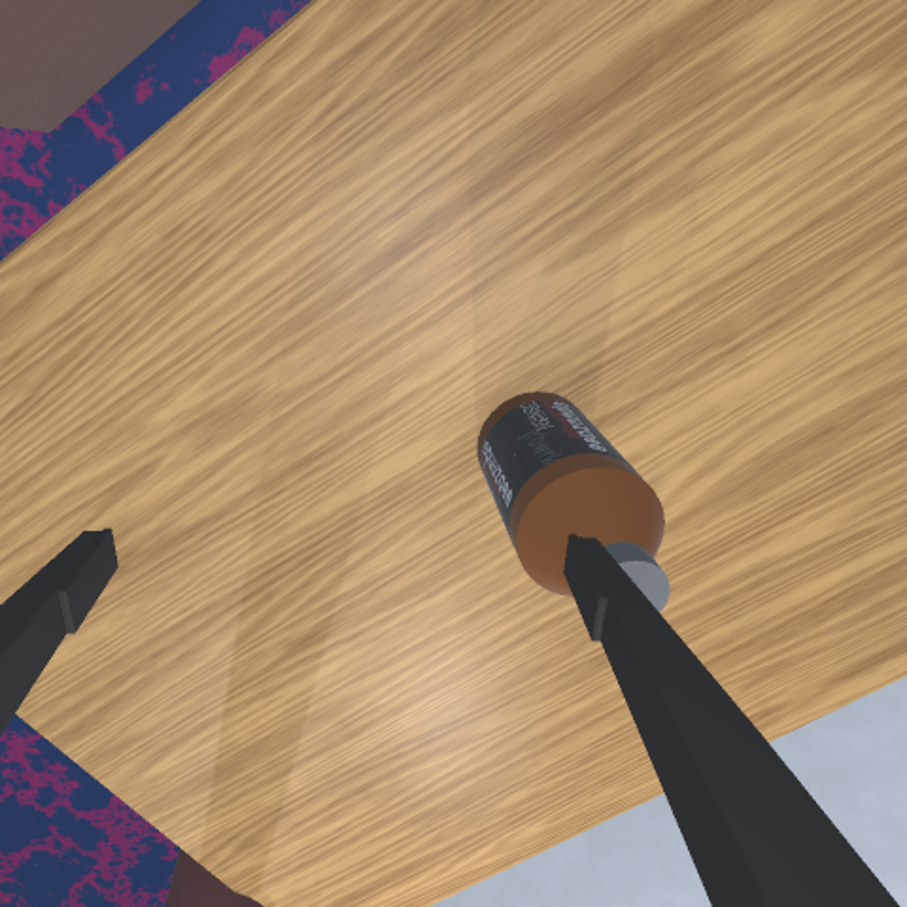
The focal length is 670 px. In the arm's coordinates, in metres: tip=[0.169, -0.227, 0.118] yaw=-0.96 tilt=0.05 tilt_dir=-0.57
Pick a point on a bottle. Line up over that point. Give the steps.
Bottle: at (569, 492)
Where the gripper would land: (347, 333)
Gap right in the image ≈ 0.090 m
Gap up in the image ≈ -0.039 m
Image right, in the arm's axes = (cos(yaw), sin(yaw)) = (cos(-0.96), sin(-0.96)) = (0.574, -0.819)
Image up, in the arm's axes = (-sin(yaw), cos(yaw)) = (0.819, 0.574)
Move = gap right · image right + gap up · image up = 0.090 · (0.574, -0.819) + (-0.039) · (0.819, 0.574) = (0.020, -0.096) m
New position = tip + move = (0.169, -0.227) + (0.020, -0.096) = (0.189, -0.323) m
Length of the move = √(0.020² + (-0.096)²) = 0.098 m
Lined up already (within 0.02 m)? 0.098 ≥ 0.02, so no
